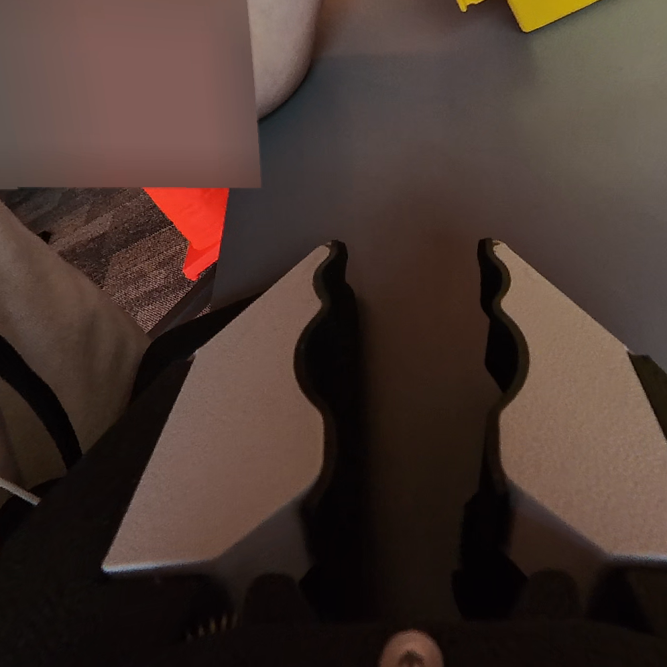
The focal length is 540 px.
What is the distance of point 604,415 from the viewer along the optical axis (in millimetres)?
77

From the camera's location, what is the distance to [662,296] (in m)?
0.14

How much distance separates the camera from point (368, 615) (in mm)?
155

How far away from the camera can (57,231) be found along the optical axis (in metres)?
2.34

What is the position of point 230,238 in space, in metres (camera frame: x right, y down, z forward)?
(-0.048, -0.049, 0.280)

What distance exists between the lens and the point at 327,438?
3.19 inches

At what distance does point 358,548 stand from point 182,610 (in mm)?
108

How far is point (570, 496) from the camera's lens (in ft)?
0.22

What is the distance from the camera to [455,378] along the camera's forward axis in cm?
16.9

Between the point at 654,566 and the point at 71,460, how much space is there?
0.20 metres

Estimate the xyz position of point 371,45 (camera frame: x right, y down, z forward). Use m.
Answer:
(0.023, -0.160, 0.287)

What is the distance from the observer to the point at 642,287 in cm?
14.4

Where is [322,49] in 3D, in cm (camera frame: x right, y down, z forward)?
(-0.4, -17.2, 31.7)

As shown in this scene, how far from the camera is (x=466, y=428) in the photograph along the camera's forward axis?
0.16m
